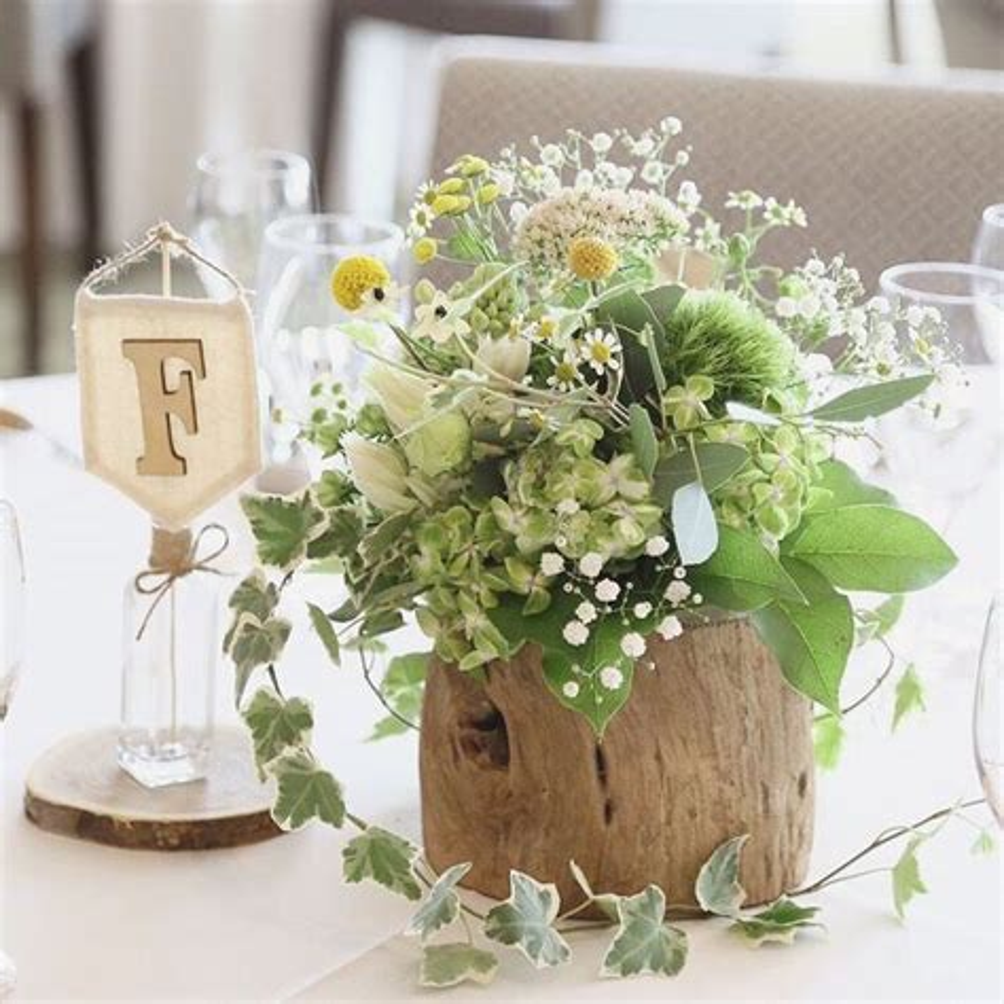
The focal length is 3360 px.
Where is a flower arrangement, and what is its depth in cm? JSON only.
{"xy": [589, 488], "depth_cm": 120.2}
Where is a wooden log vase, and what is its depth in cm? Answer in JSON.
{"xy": [623, 780], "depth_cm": 125.7}
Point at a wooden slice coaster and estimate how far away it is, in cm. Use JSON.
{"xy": [147, 812], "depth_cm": 132.7}
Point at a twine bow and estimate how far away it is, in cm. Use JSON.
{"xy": [178, 570], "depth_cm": 135.3}
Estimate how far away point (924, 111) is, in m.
1.986
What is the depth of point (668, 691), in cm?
125.0
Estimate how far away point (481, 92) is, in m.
2.072
